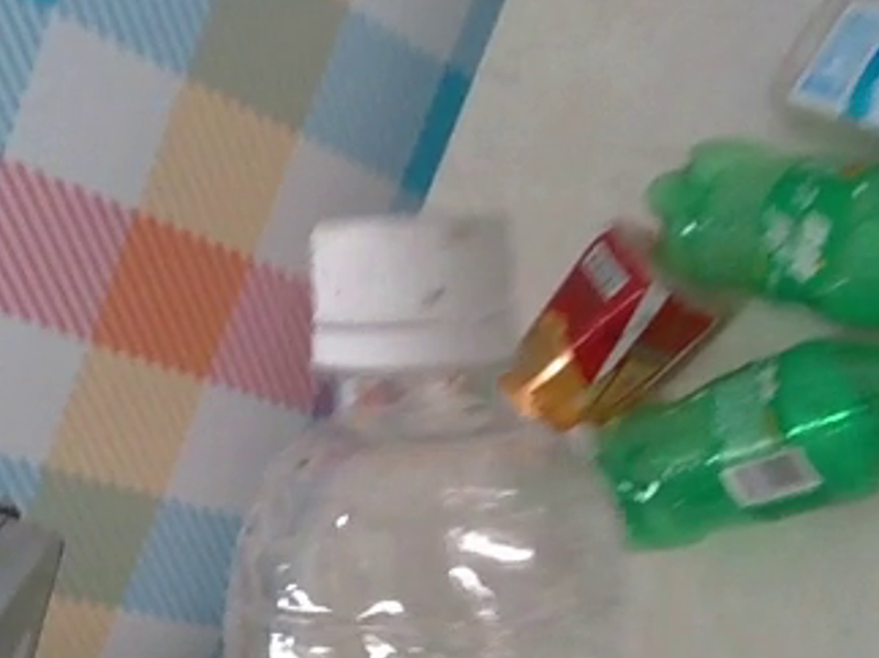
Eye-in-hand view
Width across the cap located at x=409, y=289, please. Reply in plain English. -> Best guess: 2.8 cm.
